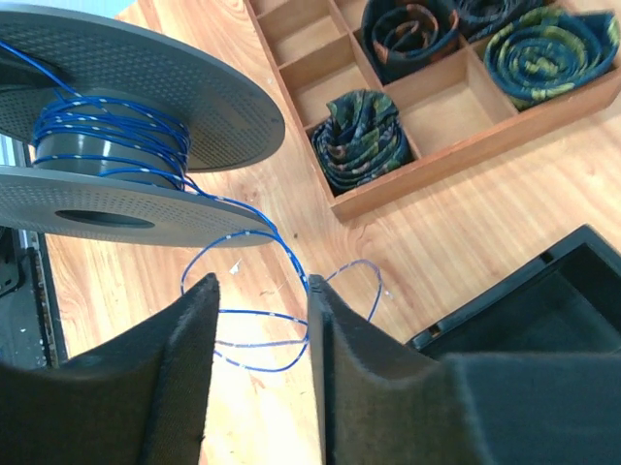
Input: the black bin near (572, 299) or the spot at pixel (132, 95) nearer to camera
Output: The spot at pixel (132, 95).
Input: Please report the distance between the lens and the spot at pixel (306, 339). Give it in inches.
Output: 15.5 in.
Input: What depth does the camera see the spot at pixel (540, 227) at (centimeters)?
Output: 37.2 cm.
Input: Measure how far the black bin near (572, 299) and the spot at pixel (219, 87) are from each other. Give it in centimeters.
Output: 31.9 cm.
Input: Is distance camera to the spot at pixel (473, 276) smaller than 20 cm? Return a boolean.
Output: False
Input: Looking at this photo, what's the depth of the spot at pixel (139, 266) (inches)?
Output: 18.6 in.
